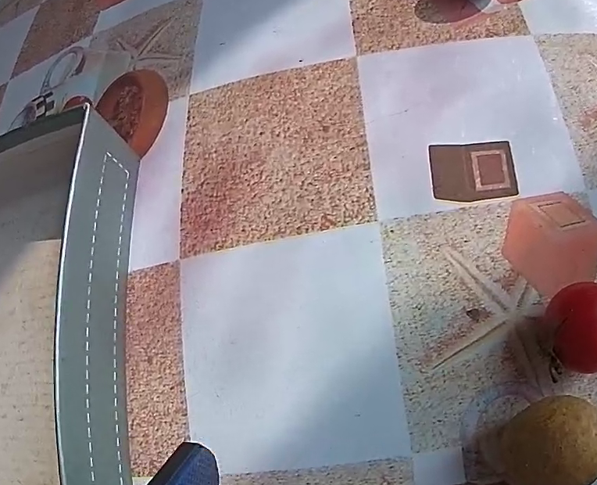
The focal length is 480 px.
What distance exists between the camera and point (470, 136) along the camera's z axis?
14.0cm

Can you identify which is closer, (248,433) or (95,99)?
(248,433)

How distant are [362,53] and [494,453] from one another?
0.450ft

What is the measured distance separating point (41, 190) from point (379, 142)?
0.136 meters

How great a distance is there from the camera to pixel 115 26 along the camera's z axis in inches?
8.37

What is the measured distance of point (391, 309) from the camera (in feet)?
0.422

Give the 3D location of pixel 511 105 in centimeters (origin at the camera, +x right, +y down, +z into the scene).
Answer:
(6.6, -4.6, 14.1)

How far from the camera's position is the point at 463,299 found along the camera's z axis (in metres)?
0.124

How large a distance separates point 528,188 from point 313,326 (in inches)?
2.93

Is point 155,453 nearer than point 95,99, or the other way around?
point 155,453

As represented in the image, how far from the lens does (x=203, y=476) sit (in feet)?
0.342

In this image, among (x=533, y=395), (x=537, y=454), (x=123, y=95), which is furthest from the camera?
(x=123, y=95)

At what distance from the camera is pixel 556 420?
0.289 ft

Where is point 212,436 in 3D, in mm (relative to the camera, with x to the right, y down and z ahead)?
(-27, 54, 130)

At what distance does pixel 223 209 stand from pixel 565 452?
0.393 feet

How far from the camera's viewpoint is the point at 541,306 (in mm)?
117

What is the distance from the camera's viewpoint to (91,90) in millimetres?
199

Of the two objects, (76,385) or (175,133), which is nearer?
(76,385)

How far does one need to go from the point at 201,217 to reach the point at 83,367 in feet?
0.196

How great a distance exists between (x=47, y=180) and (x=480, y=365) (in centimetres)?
17.0

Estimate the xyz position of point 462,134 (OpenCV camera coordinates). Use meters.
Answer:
(0.049, -0.035, 0.141)

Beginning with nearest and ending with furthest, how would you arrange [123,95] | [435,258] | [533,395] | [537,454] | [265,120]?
[537,454] < [533,395] < [435,258] < [265,120] < [123,95]

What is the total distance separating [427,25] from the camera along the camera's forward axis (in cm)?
16.1
